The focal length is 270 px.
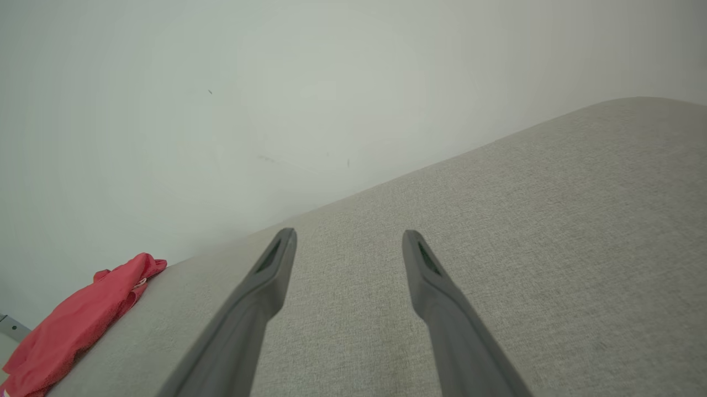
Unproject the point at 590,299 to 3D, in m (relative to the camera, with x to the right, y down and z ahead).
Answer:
(0.144, 0.050, 0.159)

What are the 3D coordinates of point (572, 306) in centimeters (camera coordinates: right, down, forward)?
(13.3, 5.4, 15.9)

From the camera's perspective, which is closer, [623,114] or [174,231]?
[623,114]

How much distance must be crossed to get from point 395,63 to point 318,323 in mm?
461

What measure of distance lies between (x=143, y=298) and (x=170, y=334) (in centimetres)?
19.0

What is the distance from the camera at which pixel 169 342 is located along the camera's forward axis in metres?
0.29

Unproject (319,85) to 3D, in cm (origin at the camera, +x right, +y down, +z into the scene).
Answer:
(-6.5, -25.2, 50.8)

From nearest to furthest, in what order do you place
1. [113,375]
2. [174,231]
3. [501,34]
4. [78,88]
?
[113,375]
[501,34]
[78,88]
[174,231]

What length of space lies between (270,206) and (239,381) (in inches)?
24.37

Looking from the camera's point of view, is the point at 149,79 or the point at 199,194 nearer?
the point at 149,79

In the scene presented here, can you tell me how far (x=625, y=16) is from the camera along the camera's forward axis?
42.0cm

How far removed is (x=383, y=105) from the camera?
0.52 meters

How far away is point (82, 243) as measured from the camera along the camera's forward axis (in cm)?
76.9

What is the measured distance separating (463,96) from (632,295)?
0.45 meters

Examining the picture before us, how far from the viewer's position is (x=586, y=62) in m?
0.46

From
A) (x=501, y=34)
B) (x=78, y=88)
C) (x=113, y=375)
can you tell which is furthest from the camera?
(x=78, y=88)

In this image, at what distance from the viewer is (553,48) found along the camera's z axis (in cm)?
45.3

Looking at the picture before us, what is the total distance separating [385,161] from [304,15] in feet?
0.98

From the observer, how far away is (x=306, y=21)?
45.7 centimetres

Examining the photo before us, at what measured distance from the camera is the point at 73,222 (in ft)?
2.39

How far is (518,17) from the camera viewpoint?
435 millimetres

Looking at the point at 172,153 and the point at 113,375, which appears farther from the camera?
the point at 172,153

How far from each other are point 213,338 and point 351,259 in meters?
0.22
